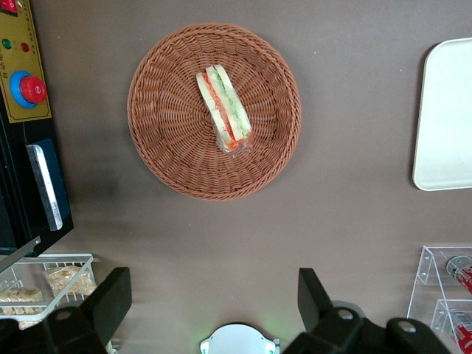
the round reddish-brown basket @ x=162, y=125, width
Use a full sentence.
The round reddish-brown basket @ x=162, y=125 measures 11.4 inches across.
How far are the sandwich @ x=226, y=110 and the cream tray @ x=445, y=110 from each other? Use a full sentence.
The Euclidean distance from the sandwich @ x=226, y=110 to the cream tray @ x=445, y=110 measures 15.4 inches.
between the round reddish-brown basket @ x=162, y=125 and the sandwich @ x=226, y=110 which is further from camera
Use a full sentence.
Of the round reddish-brown basket @ x=162, y=125 and the sandwich @ x=226, y=110, the one with the larger depth is the round reddish-brown basket.
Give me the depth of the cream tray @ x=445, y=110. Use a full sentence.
The distance from the camera to the cream tray @ x=445, y=110 is 19.7 inches.
